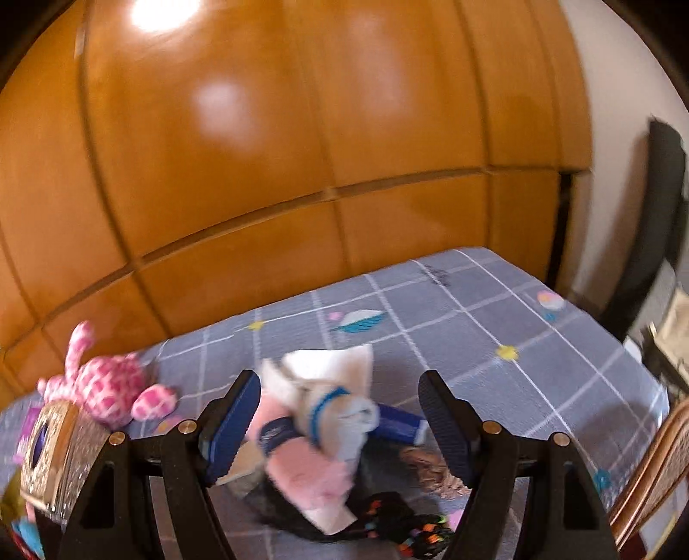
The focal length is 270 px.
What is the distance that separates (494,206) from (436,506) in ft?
2.067

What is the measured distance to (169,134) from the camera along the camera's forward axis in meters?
0.294

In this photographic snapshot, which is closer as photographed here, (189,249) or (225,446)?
(225,446)

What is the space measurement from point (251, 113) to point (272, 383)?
1.277ft

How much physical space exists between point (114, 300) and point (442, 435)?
57.9 cm

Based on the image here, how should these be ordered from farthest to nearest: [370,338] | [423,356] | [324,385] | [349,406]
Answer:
[370,338]
[423,356]
[324,385]
[349,406]

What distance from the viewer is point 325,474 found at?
15.9cm

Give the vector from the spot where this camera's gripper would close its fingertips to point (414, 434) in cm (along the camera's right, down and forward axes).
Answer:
(6.0, 7.3, 6.3)

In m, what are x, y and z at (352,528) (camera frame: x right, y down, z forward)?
(0.010, 0.175, 0.148)

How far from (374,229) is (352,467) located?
415mm

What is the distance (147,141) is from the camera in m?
0.285

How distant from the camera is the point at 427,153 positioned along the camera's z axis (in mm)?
436

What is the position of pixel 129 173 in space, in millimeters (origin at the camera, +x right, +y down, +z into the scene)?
(-348, -212, 298)

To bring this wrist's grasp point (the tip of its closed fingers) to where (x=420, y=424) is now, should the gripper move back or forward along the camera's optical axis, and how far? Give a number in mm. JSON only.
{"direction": "forward", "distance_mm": 65}

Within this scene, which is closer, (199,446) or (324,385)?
(199,446)

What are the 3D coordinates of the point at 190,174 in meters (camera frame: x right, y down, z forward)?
(-0.239, -0.204, 0.343)

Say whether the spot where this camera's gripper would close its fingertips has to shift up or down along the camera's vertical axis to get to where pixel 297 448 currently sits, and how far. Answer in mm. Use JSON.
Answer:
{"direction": "down", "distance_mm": 74}

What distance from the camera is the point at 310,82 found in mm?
319

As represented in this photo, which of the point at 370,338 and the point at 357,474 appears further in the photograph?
the point at 370,338

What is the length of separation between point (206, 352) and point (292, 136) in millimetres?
378

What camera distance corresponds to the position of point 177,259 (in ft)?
1.330

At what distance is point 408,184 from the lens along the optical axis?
461 mm

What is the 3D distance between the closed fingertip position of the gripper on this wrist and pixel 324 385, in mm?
78

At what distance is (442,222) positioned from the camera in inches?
20.65

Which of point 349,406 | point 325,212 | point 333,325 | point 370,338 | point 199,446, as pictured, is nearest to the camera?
point 199,446

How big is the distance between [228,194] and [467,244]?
0.525m

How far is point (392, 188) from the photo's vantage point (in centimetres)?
45.8
